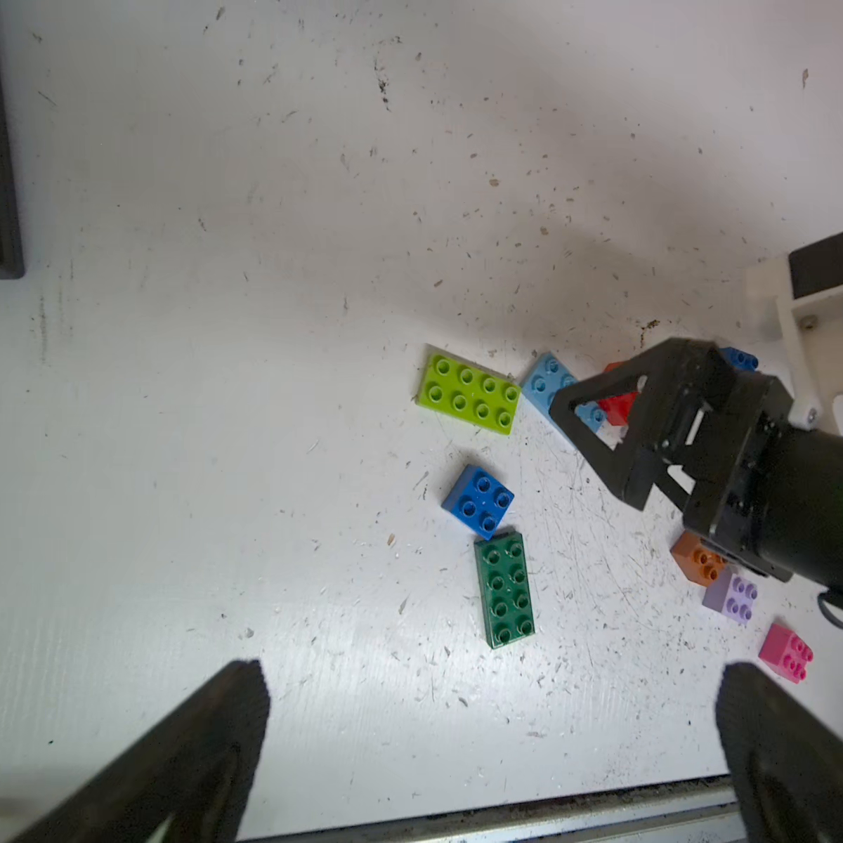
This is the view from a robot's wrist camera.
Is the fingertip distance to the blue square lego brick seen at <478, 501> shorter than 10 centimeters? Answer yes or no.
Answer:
no
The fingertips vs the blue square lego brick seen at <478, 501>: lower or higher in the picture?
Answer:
lower
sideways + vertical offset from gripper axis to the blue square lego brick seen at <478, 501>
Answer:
0.8 centimeters to the left, then 8.2 centimeters down
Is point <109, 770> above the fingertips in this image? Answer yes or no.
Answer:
no
